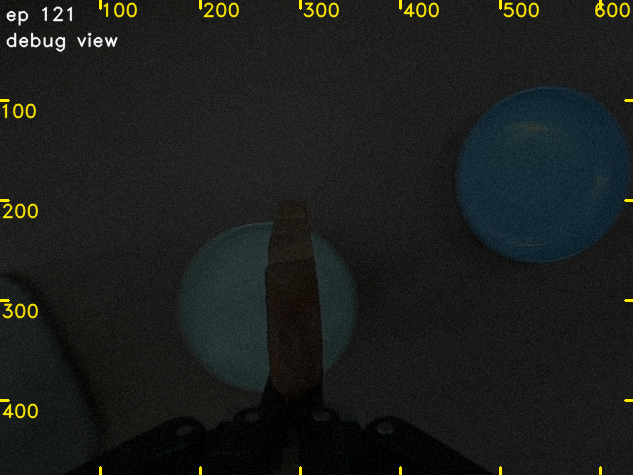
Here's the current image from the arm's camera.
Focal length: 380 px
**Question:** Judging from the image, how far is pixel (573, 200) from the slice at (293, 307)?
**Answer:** 17.4 inches

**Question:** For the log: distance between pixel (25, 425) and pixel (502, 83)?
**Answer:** 24.1 inches

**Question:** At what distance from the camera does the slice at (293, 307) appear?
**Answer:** 5.3 inches

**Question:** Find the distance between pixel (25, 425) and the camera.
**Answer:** 14.3 inches

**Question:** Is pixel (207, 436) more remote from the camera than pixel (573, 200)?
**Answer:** no

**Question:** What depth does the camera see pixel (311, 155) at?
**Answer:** 17.6 inches

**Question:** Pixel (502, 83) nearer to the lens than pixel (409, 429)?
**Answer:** no

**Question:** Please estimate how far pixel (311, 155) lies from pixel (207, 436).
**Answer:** 14.5 inches

